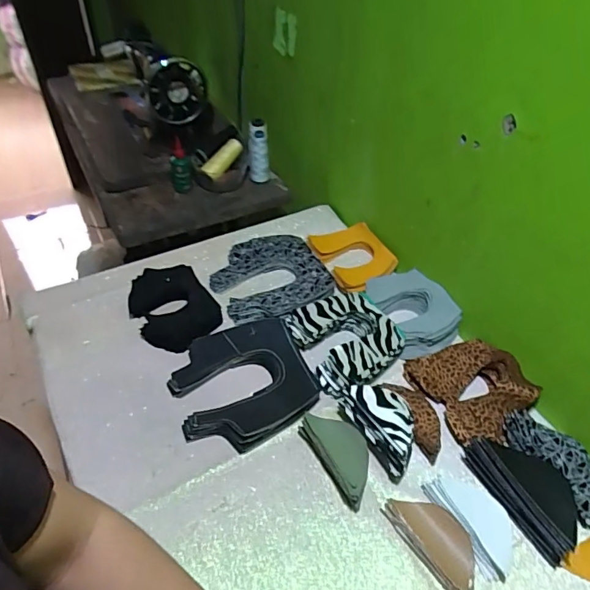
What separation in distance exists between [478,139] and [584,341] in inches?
11.41

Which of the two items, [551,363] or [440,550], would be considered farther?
[551,363]

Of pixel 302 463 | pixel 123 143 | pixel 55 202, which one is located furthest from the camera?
pixel 55 202

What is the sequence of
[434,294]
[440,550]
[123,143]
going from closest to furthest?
1. [440,550]
2. [434,294]
3. [123,143]

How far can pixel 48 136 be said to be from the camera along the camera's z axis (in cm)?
234.6

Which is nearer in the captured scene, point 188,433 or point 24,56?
point 188,433

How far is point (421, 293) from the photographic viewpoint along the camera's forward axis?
0.789 m

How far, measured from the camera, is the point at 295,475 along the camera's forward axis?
1.968ft

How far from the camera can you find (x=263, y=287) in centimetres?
83.1

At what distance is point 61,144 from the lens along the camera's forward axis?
2269mm

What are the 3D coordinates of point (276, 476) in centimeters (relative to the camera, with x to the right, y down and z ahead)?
(-2.4, 22.9, 59.9)

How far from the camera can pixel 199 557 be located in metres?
0.530

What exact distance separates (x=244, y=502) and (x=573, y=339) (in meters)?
0.466

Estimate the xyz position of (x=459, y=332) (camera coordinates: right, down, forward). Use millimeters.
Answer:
(264, 61, 764)

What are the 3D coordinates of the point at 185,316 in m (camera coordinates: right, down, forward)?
(-0.176, 0.035, 0.767)

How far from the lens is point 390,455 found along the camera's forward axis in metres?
0.578

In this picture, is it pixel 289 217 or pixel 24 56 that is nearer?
pixel 289 217

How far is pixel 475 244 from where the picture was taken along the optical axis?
69.9 cm

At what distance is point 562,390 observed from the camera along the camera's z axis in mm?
639

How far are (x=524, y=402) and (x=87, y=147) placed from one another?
1019mm

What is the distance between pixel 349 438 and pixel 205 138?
75.3 centimetres

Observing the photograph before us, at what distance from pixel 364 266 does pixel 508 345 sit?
0.280 metres

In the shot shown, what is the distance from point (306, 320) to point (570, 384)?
0.371 metres
